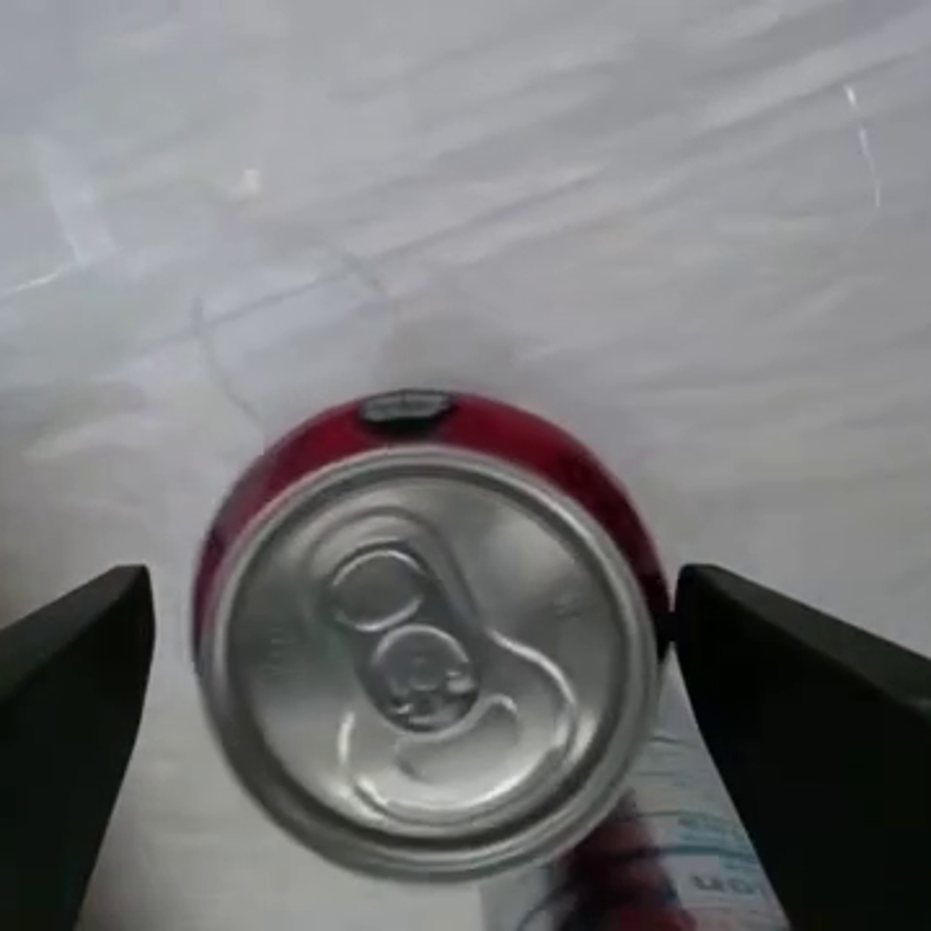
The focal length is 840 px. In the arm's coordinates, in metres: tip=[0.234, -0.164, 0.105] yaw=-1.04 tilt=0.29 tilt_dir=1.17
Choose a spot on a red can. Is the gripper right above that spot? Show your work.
Red can: at (422, 634)
Going straight down, the gripper lands at: (427, 609)
Gap right in the picture ≈ 0.001 m
Gap up in the picture ≈ 0.005 m, after correcting for the viewing angle (in raw pixels, the point is below the landing spot)
Picture right, in the arm's axes = (cos(yaw), sin(yaw)) = (cos(-1.04), sin(-1.04)) = (0.506, -0.862)
Picture up, in the arm's axes = (-sin(yaw), cos(yaw)) = (0.862, 0.506)
Move = gap right × picture right + gap up × picture up = 0.001 × (0.506, -0.862) + 0.005 × (0.862, 0.506) = (0.005, 0.002) m
Target = tip + move = (0.234, -0.164) + (0.005, 0.002) = (0.239, -0.162) m
Length of the move = √(0.005² + 0.002²) = 0.005 m
Lined up (within 0.02 m)? 0.005 < 0.02, so yes
